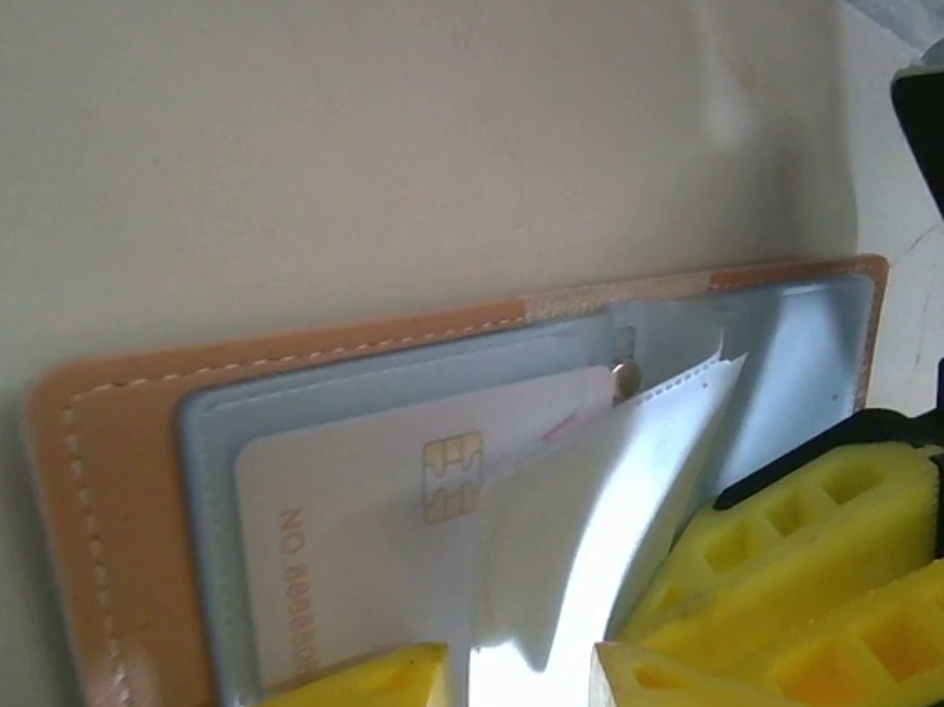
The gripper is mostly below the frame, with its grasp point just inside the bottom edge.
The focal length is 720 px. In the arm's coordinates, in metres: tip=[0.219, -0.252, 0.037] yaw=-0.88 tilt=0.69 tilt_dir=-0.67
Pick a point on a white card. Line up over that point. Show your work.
White card: at (347, 525)
Going straight down, the gripper lands at: (462, 632)
Error right in the picture ≈ -0.016 m
Error up in the picture ≈ 0.023 m
Picture right, in the arm's axes = (cos(yaw), sin(yaw)) = (cos(-0.88), sin(-0.88)) = (0.637, -0.771)
Picture up, in the arm's axes = (-sin(yaw), cos(yaw)) = (0.771, 0.637)
Move = error right * picture right + error up * picture up = -0.016 * (0.637, -0.771) + 0.023 * (0.771, 0.637) = (0.008, 0.027) m
Goal = tip + move = (0.219, -0.252) + (0.008, 0.027) = (0.227, -0.225) m
Length of the move = sqrt(0.008^2 + 0.027^2) = 0.028 m
Lined up to begin with (within 0.02 m)? 0.028 >= 0.02, so no
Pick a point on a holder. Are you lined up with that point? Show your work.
Holder: at (128, 525)
Going straight down, the gripper lands at: (462, 632)
Error right in the picture ≈ -0.040 m
Error up in the picture ≈ 0.029 m
Picture right, in the arm's axes = (cos(yaw), sin(yaw)) = (cos(-0.88), sin(-0.88)) = (0.637, -0.771)
Picture up, in the arm's axes = (-sin(yaw), cos(yaw)) = (0.771, 0.637)
Move = error right * picture right + error up * picture up = -0.040 * (0.637, -0.771) + 0.029 * (0.771, 0.637) = (-0.003, 0.049) m
Goal = tip + move = (0.219, -0.252) + (-0.003, 0.049) = (0.216, -0.203) m
Length of the move = sqrt((-0.003)^2 + 0.049^2) = 0.049 m
Lined up (within 0.02 m)? 0.049 >= 0.02, so no
